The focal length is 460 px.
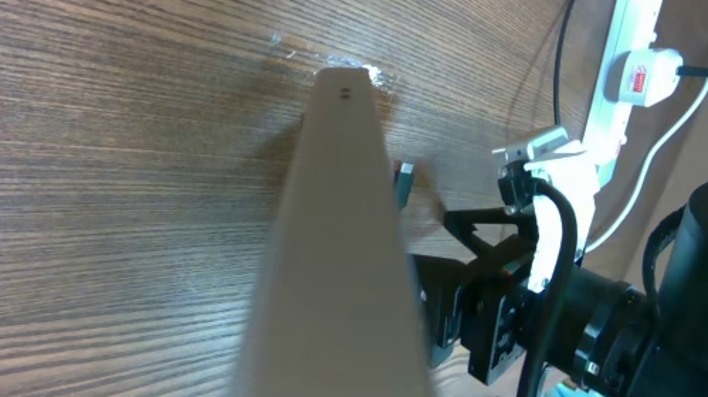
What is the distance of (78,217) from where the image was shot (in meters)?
0.177

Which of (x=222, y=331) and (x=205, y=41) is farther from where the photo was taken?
(x=222, y=331)

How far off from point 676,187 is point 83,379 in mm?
913

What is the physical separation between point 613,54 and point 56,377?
495 mm

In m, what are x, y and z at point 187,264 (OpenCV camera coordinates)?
(-0.079, 0.031, 0.218)

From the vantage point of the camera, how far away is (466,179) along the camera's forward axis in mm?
358

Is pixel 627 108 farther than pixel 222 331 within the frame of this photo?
Yes

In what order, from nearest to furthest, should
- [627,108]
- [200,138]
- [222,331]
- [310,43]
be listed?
[200,138]
[310,43]
[222,331]
[627,108]

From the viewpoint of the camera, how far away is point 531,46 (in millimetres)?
353

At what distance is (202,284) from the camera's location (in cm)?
22.7

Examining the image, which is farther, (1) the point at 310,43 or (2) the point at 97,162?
(1) the point at 310,43

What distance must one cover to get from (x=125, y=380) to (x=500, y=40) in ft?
1.014

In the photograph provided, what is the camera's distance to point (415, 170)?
1.019 ft

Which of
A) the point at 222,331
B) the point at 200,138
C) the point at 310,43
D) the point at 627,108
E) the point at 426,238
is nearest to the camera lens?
the point at 200,138

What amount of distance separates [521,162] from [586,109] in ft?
0.933

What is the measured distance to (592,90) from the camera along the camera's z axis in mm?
457

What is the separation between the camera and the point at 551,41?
0.371m

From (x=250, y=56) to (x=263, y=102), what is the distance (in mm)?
22

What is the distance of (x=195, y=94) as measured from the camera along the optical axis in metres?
0.191

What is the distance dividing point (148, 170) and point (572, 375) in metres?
0.225

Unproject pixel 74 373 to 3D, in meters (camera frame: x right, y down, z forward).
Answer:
(-0.123, 0.077, 0.198)

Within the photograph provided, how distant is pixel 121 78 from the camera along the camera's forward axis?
170 millimetres

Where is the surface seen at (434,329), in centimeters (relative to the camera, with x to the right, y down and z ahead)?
(4.3, 7.0, 24.5)
